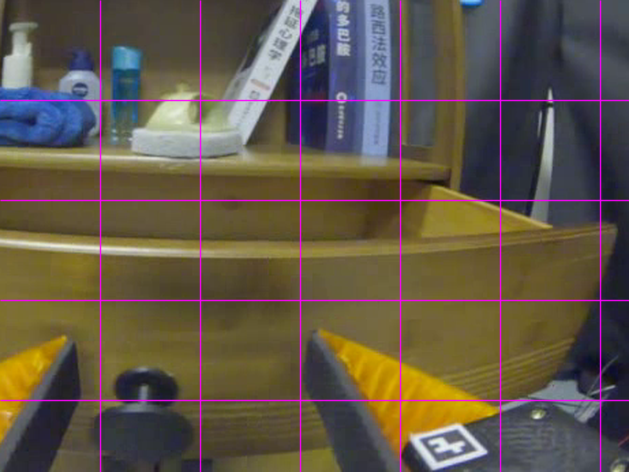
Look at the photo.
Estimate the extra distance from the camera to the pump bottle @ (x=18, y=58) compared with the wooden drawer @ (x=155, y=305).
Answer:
Roughly 12.4 inches farther from the camera.
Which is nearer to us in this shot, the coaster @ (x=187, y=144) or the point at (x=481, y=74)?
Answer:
The coaster @ (x=187, y=144), I think.
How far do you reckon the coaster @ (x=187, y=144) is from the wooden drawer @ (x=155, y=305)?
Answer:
Around 8.6 inches, point to point.
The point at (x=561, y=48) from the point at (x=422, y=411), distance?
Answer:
About 50.3 inches apart.
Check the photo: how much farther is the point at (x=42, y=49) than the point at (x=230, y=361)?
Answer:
It's 14.7 inches farther away.
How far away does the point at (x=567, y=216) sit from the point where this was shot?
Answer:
Estimated at 44.1 inches.
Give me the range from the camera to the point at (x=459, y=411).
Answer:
Roughly 4.2 inches.
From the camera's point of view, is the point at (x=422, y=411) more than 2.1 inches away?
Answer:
yes
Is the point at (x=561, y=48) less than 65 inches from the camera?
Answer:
yes
